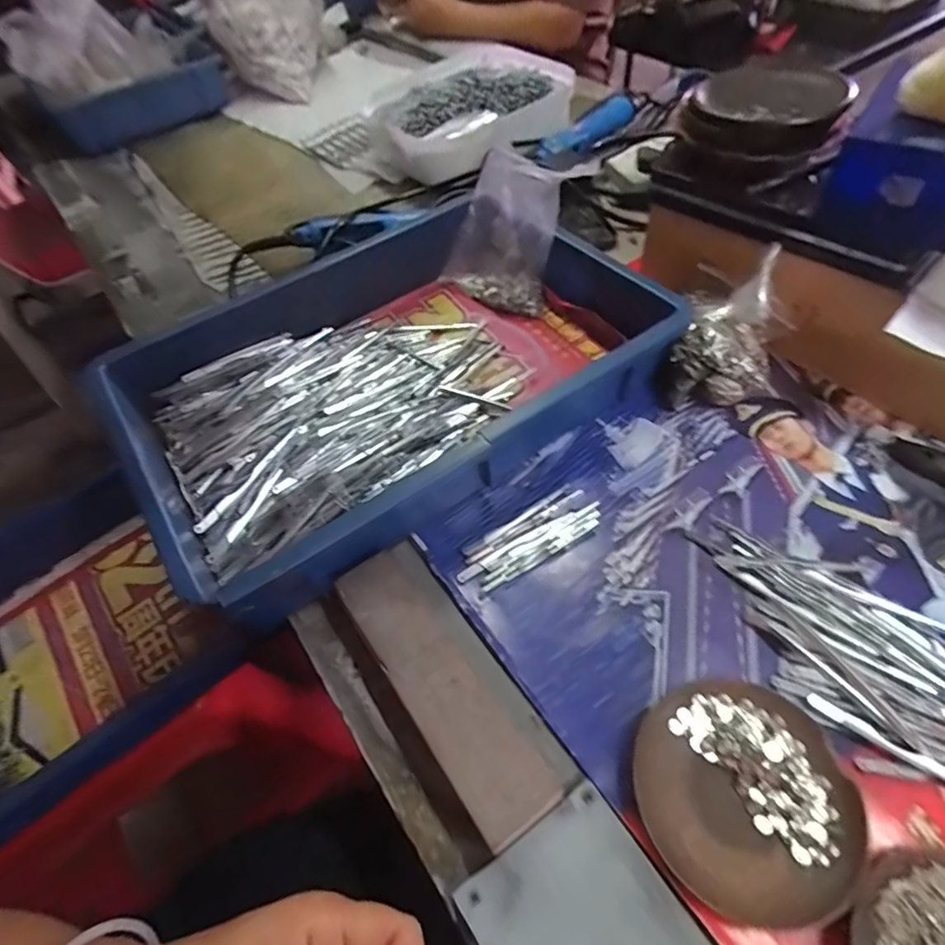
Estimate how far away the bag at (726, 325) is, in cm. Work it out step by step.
Edges: (770, 245), (743, 400)
Actual span parallel to the image plane ≈ 13.3 cm
Span in pixels = √((770 − 743)² + (400 − 245)²) = 157 px
Focal length ≈ 530 px
Depth = focal length × actual span / span in pixels = 530 × 13.3 / 157 = 44.9 cm
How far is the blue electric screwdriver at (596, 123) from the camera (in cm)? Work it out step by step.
Edges: (541, 161), (638, 98)
Actual span parallel to the image plane ≈ 15.7 cm
Span in pixels = √((638 − 541)² + (161 − 98)²) = 116 px
Depth = focal length × actual span / span in pixels = 530 × 15.7 / 116 = 71.7 cm
